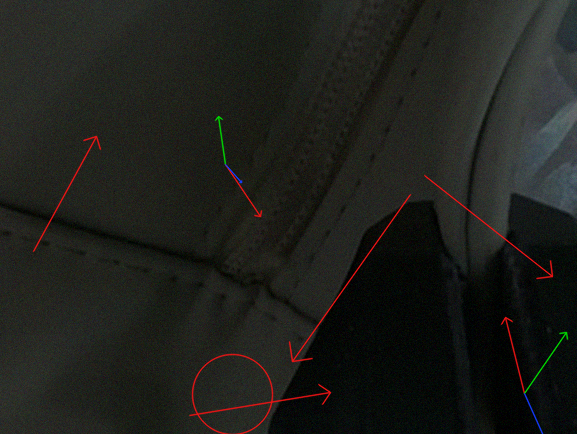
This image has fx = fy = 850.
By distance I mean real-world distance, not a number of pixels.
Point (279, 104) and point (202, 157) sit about 1.2 centimetres from each other.
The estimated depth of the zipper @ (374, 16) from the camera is 9.8 centimetres.
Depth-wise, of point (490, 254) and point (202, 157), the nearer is point (490, 254).
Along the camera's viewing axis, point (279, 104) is 11.0 centimetres out.
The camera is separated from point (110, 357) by 12.2 centimetres.
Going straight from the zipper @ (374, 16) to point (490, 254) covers 3.4 centimetres.
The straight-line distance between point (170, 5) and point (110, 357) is 5.0 centimetres.
